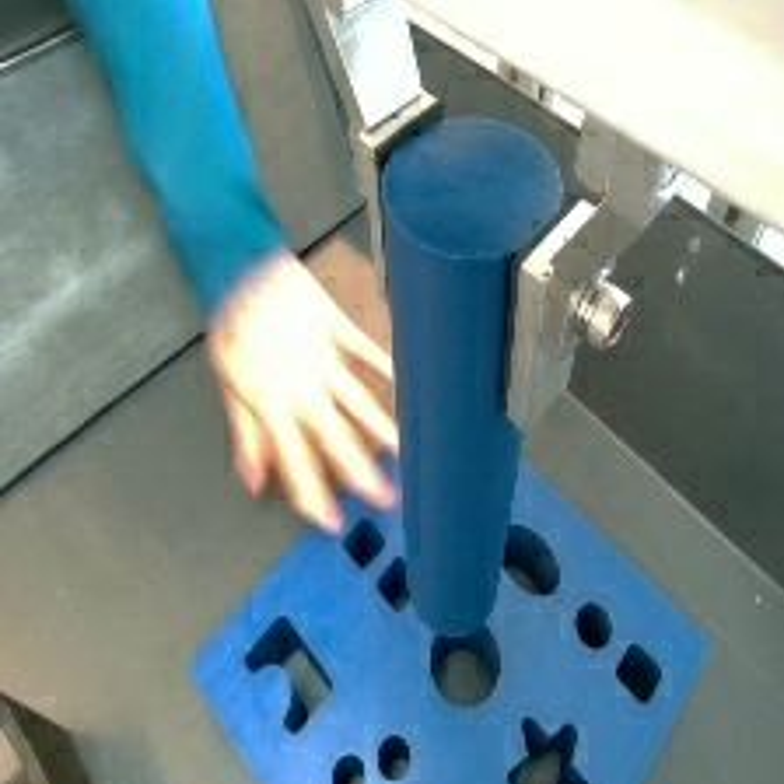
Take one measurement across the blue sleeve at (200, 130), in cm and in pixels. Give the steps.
Physical span ≈ 7.3 cm
Edges: (137, 157), (237, 116)
Span in the image = √((237 − 137)² + (157 − 116)²) = 108 px
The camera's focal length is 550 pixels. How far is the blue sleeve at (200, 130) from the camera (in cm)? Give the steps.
Distance = focal length × physical span / span in the image = 550 × 7.3 / 108 = 37.2 cm
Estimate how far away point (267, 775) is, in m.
0.300
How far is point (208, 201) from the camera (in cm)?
38.7
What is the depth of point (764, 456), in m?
0.359
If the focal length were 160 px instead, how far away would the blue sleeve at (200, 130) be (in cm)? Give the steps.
Distance = focal length × physical span / span in the image = 160 × 7.3 / 108 = 10.8 cm
